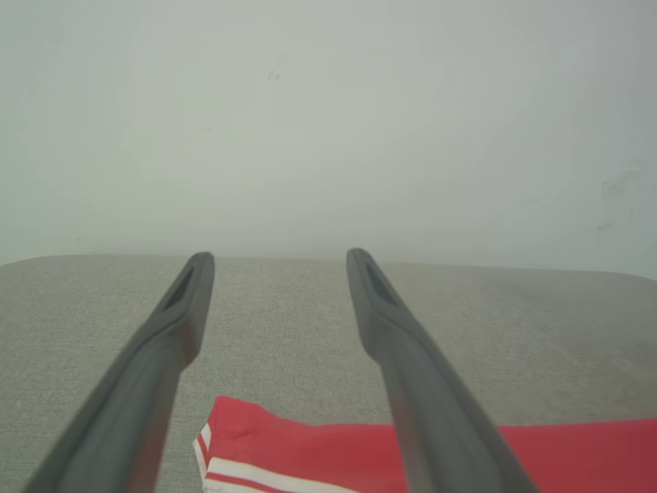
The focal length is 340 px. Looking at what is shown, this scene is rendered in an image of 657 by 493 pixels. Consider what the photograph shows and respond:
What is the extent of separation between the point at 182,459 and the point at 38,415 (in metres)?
0.122

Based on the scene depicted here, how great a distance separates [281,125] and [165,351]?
570 millimetres

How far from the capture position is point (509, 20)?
56.6 centimetres

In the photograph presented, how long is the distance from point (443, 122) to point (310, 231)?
32.0 centimetres

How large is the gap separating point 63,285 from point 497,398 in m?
0.491

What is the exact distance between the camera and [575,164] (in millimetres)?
704

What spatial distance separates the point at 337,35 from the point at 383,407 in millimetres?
540

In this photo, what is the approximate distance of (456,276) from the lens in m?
0.515

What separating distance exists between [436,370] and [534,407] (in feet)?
1.015

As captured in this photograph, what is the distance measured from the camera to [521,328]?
1.338ft

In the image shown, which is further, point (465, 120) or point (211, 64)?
point (465, 120)

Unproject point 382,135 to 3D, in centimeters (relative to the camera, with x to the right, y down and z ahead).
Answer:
(9.9, -20.3, 61.9)

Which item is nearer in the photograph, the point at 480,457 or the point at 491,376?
the point at 480,457

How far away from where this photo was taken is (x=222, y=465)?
0.222 meters

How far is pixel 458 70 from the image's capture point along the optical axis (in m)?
0.589

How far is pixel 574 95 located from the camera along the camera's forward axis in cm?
63.9

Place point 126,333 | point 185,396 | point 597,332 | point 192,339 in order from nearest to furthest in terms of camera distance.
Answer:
point 192,339
point 185,396
point 126,333
point 597,332

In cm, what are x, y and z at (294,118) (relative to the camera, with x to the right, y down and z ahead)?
(-6.0, -22.6, 58.0)

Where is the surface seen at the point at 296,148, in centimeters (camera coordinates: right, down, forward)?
(-5.9, -17.8, 60.5)

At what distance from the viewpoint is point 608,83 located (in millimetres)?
638

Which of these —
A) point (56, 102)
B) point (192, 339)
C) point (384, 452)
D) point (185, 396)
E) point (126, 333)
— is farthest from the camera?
point (56, 102)

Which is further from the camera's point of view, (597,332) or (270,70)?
(270,70)

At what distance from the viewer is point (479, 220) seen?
730 mm
